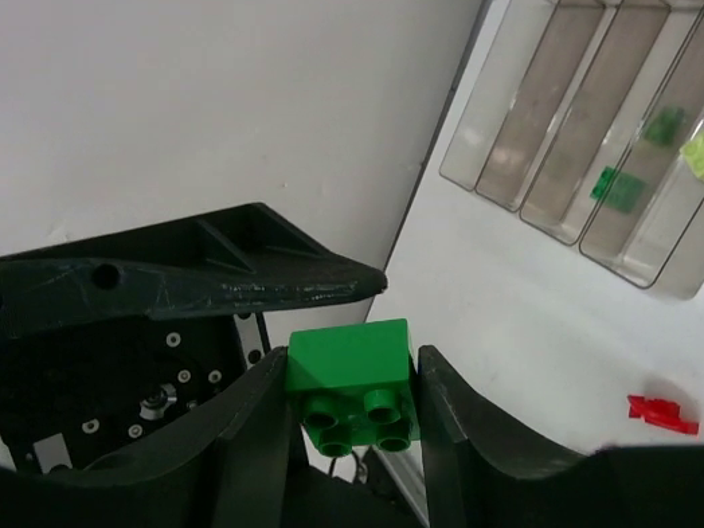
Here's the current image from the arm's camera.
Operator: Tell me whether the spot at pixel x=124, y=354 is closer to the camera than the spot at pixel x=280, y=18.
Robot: Yes
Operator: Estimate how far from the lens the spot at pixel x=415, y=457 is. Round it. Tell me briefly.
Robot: Roughly 26 in.
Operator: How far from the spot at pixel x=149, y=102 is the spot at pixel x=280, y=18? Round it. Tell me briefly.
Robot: Estimated: 8 in.
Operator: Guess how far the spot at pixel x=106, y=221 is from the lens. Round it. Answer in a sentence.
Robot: That's 27 in.
